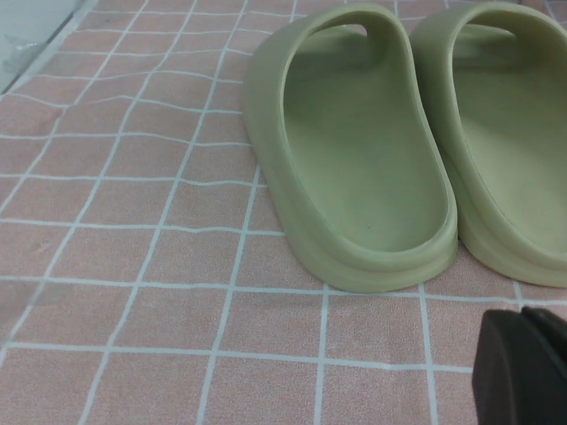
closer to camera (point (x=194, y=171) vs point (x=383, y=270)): point (x=383, y=270)
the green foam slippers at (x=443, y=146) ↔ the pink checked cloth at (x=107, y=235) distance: 19.4cm
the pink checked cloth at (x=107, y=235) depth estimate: 30.2cm
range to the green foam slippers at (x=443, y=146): 29.6cm
